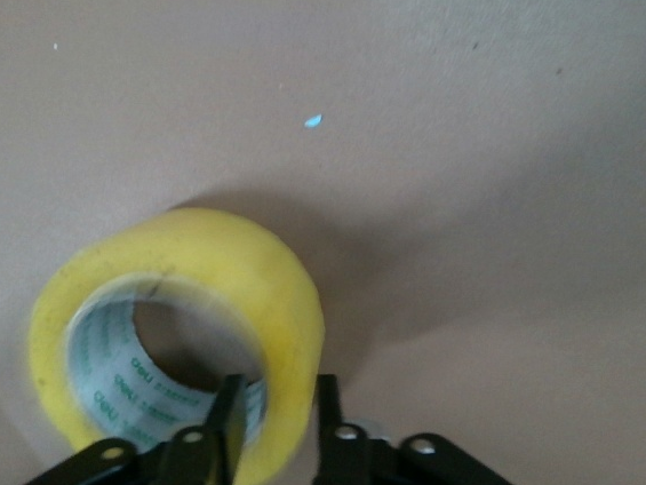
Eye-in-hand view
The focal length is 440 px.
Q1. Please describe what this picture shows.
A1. The picture shows a yellow roll of tape with a printed inner core resting on a plain greyish-brown surface, with the black fingers of a gripper positioned at the lower edge.

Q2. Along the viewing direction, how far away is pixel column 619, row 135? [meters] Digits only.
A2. 0.171

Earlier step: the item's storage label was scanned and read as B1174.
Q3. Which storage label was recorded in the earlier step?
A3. Label B1174.

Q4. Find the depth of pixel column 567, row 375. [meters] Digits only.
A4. 0.194

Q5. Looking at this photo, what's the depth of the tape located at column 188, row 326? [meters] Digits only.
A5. 0.209

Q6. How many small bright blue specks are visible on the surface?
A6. There is one small bright blue speck on the surface.

